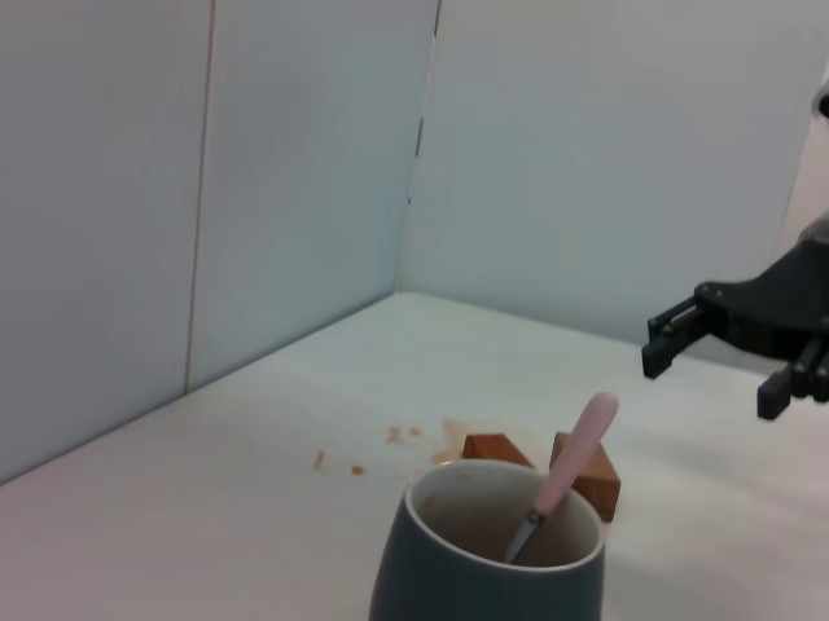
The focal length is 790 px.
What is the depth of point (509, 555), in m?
0.326
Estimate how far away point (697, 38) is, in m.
0.814
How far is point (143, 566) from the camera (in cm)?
38.8
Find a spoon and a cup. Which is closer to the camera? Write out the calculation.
Spoon: pixel (573, 454), depth: about 33.0 cm
Cup: pixel (486, 577), depth: about 27.1 cm
Compare the depths: 27.1 < 33.0
Closer: cup
